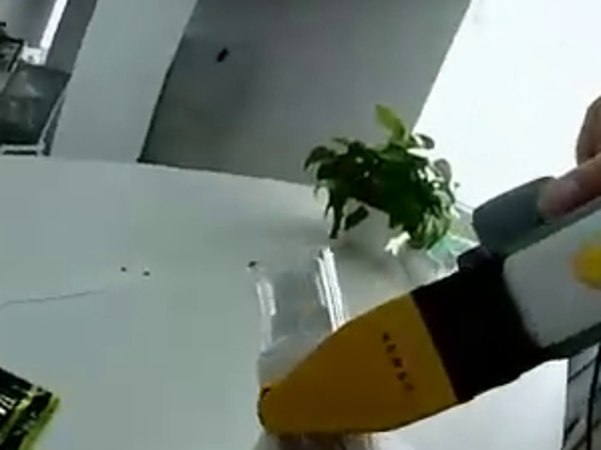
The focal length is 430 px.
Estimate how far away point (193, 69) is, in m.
3.217
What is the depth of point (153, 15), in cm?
223.3
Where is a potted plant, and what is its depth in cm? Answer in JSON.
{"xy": [384, 189], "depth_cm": 96.5}
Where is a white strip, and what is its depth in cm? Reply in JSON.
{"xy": [57, 288], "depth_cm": 42.3}
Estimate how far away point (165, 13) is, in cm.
228.9
